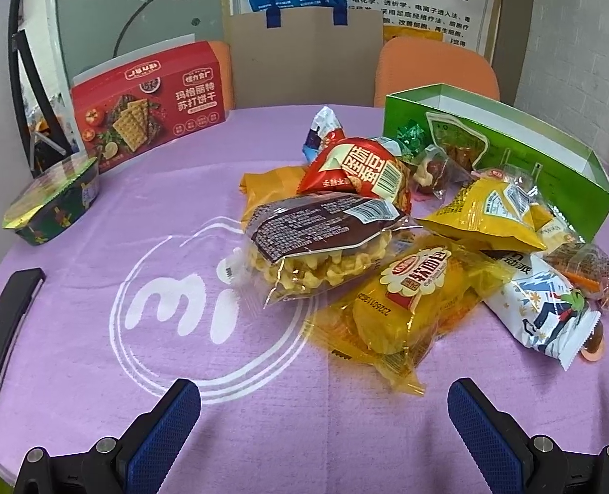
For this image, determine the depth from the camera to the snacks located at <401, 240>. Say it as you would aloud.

Seventeen centimetres

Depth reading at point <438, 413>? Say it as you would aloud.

Twelve centimetres

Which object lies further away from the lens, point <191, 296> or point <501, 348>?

Point <191, 296>

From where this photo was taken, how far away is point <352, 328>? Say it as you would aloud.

Fifteen centimetres

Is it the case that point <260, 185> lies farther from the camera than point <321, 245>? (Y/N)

Y

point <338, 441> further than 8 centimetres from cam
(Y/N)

Y

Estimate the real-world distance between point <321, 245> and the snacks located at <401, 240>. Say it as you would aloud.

Five centimetres

